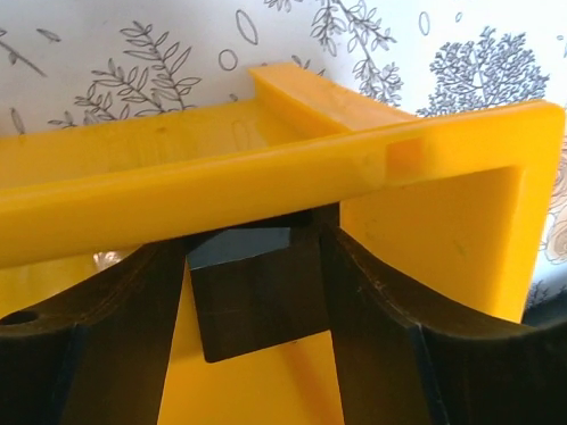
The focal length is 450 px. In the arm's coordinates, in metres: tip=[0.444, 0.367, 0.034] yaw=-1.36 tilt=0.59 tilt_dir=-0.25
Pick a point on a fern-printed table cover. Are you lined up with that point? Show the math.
Fern-printed table cover: at (48, 13)
Spot straight below the gripper: (247, 229)
Gap right in the image ~ -0.055 m
Gap up in the image ~ 0.070 m
Image right, in the arm's axes = (cos(yaw), sin(yaw)) = (cos(-1.36), sin(-1.36)) = (0.209, -0.978)
Image up, in the arm's axes = (-sin(yaw), cos(yaw)) = (0.978, 0.209)
Move = gap right * image right + gap up * image up = -0.055 * (0.209, -0.978) + 0.070 * (0.978, 0.209) = (0.057, 0.068) m
New position = tip + move = (0.444, 0.367) + (0.057, 0.068) = (0.501, 0.435) m
Distance to move = sqrt(0.057**2 + 0.068**2) = 0.089 m
Lined up (within 0.02 m)? 0.089 >= 0.02, so no
